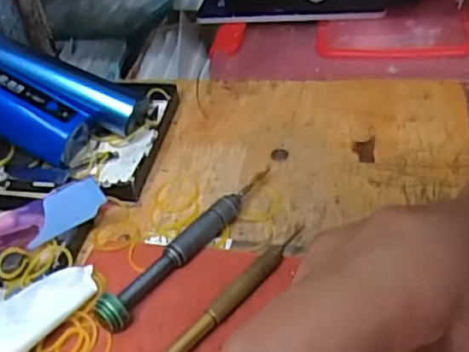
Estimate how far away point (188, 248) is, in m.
0.306
